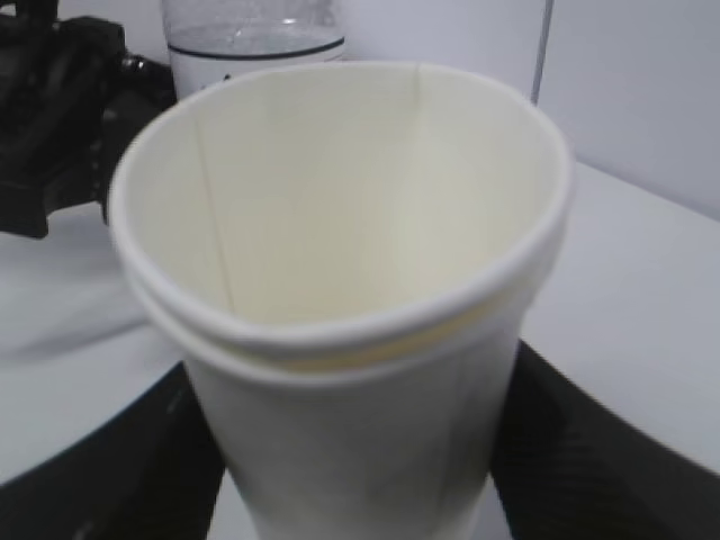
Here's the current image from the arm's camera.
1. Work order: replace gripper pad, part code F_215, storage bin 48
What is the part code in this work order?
F_215
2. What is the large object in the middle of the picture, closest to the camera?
It is an empty-looking cup with its open rim facing the camera.
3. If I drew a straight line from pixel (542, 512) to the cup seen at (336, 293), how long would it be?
Around 6.8 centimetres
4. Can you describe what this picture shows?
A white cup sits between dark gripper fingers over a pale surface, with a black mechanical part and a clear round container behind it.
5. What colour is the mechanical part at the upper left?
The mechanical part at the upper left is black.
